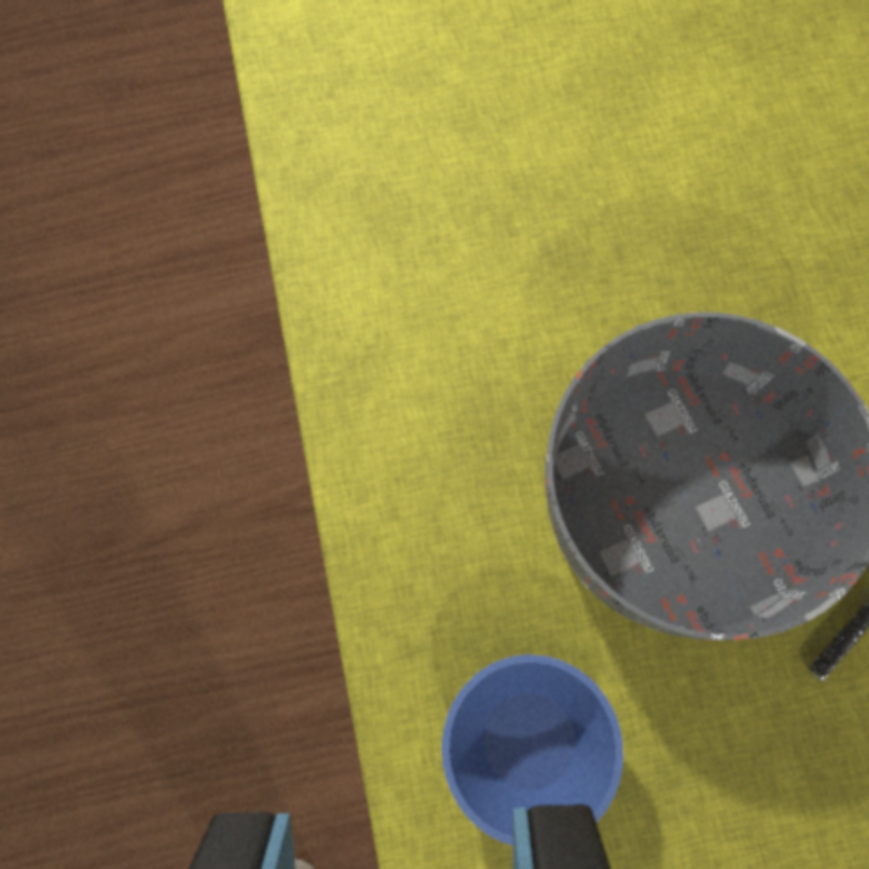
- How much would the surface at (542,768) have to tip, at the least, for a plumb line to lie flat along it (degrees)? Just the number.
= 90
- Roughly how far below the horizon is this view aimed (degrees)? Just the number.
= 74
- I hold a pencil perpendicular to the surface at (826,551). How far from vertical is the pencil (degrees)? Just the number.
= 84
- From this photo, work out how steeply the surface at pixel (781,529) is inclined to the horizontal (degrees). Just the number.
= 0
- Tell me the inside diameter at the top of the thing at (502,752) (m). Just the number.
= 0.079
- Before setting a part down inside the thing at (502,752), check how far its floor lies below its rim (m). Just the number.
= 0.037
